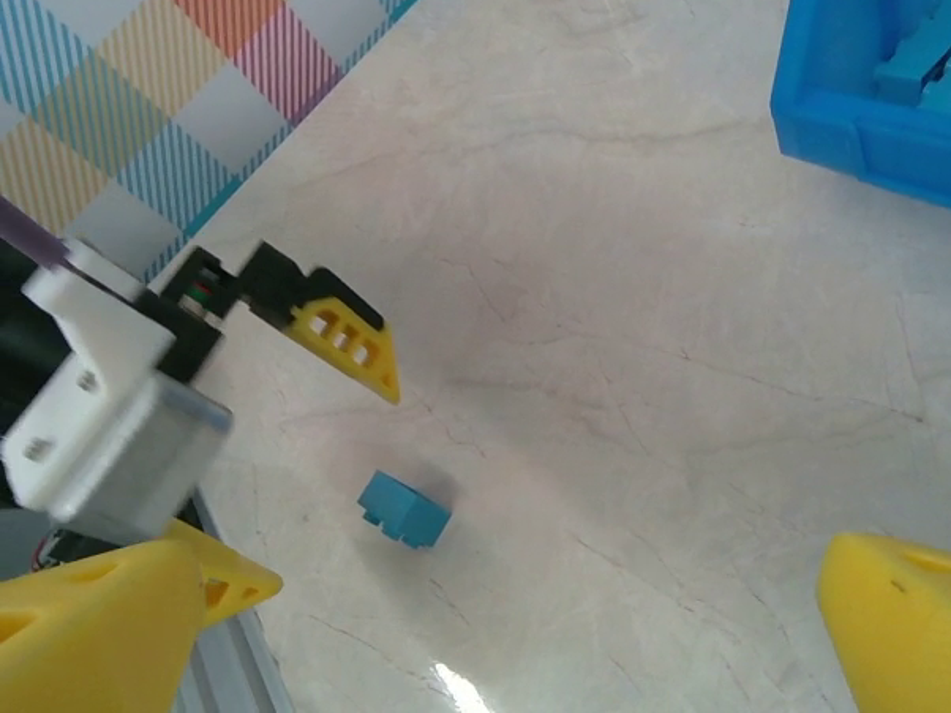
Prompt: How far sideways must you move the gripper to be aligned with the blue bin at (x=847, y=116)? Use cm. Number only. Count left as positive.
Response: -14

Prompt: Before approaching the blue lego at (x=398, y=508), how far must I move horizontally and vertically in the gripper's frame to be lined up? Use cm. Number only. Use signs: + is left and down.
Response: (5, 13)

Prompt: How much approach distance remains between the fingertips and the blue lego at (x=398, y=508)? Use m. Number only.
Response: 0.16

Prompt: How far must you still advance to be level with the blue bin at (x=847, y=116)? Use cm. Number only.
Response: 20

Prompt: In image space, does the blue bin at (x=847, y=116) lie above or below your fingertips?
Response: above

